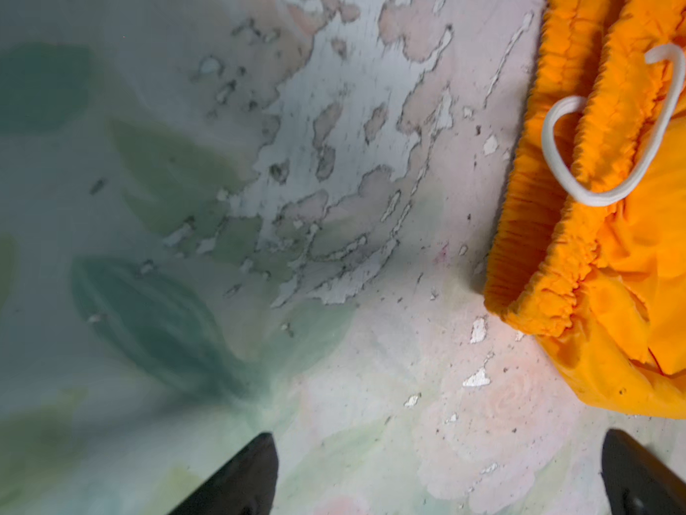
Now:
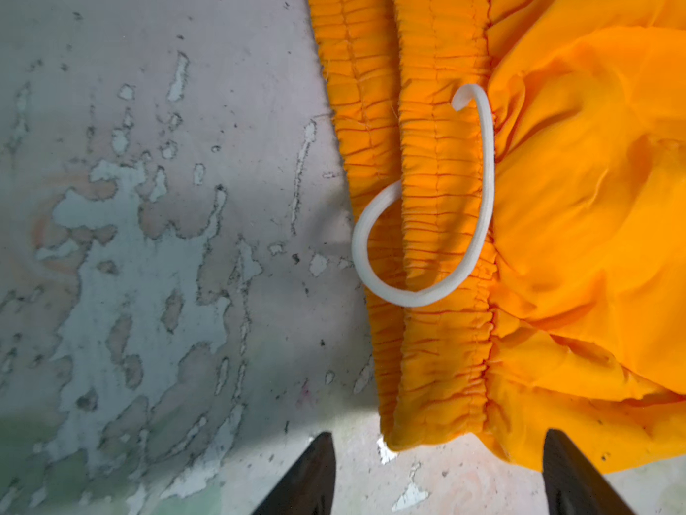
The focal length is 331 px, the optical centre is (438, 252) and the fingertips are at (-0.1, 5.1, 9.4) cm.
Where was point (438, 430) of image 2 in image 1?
[541, 317]
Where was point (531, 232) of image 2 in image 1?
[659, 191]
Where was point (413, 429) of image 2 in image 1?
[531, 307]
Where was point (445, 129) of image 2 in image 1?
[632, 73]
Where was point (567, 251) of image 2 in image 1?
[673, 219]
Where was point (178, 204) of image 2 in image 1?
[414, 22]
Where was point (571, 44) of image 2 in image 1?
out of view
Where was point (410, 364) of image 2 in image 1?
[558, 249]
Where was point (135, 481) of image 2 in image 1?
[292, 270]
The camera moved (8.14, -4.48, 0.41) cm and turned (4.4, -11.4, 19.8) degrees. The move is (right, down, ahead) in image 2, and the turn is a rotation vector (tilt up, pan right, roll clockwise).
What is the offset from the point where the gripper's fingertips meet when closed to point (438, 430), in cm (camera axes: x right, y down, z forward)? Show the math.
In image 1: (541, 317)
Lens distortion: small
Without the rotation = (541, 317) rotated by (-4.4, 11.4, -19.8) degrees = (643, 295)
Shift in x = 643 - 438 = 205 px
Pixels from centre = 643 - 438 = 205 px
Depth = (focal length * move right - pixels from centre * move ahead) / shift = (331 * 8.14 - 205 * 0.41) / 205 = (2694.34 - 84.05) / 205 = 2610.29 / 205 = 12.7 cm
Right of the camera ~ 0.0 cm
Down from the camera ~ 6.3 cm
From the fingertips = (right, down, depth) - fingertips = (0.0, 6.3, 12.7) - (-0.1, 5.1, 9.4) = (0.1, 1.2, 3.3) cm
If I closed now, would that point be between the fingertips? no
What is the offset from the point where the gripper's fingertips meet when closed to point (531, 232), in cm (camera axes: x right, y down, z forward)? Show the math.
In image 1: (659, 191)
Lens distortion: small
Without the rotation = (659, 191) rotated by (-4.4, 11.4, -19.8) degrees = (725, 116)
Shift in x = 725 - 531 = 194 px
Pixels from centre = 725 - 438 = 287 px
Depth = (focal length * move right - pixels from centre * move ahead) / shift = (331 * 8.14 - 287 * 0.41) / 194 = (2694.34 - 117.67) / 194 = 2576.67 / 194 = 13.3 cm
Right of the camera = (x - centre x) * depth / focal length = (531 - 438) * 13.3 / 331 = 3.7 cm
Down from the camera = (y - centre y) * depth / focal length = (232 - 252) * 13.3 / 331 = -0.8 cm
From the fingertips = (right, down, depth) - fingertips = (3.7, -0.8, 13.3) - (-0.1, 5.1, 9.4) = (3.8, -5.9, 3.9) cm
If I closed now, would that point be between the fingertips? no
